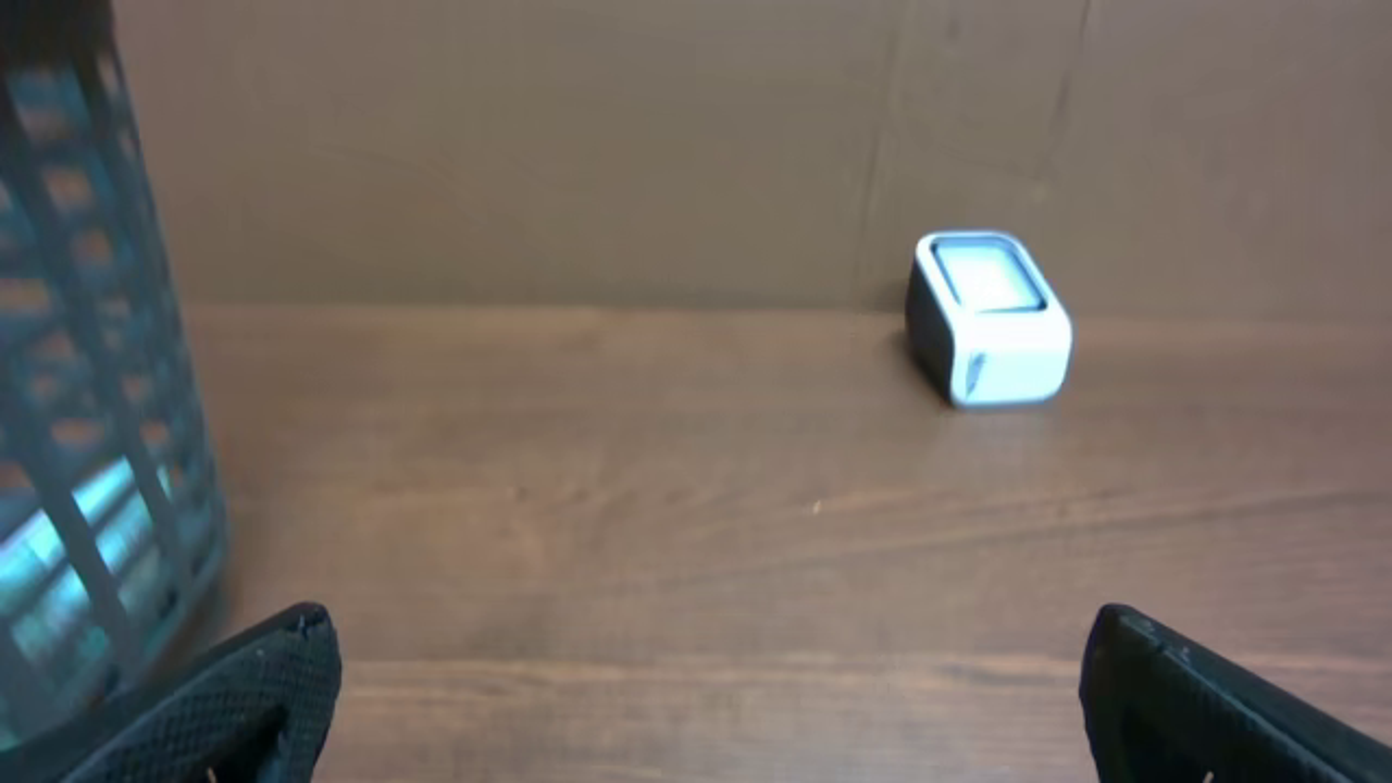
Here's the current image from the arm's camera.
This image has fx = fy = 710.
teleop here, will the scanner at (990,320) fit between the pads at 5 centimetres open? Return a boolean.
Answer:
false
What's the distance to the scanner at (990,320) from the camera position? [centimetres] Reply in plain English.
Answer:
Measured from the camera, the scanner at (990,320) is 49.5 centimetres away.
